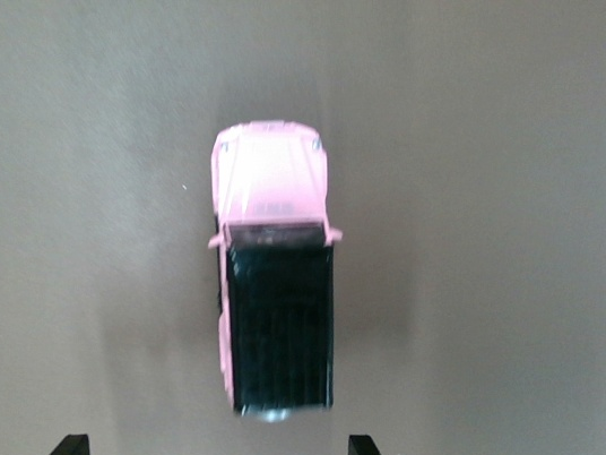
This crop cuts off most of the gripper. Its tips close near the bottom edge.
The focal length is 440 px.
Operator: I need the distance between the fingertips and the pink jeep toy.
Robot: 7.9 cm
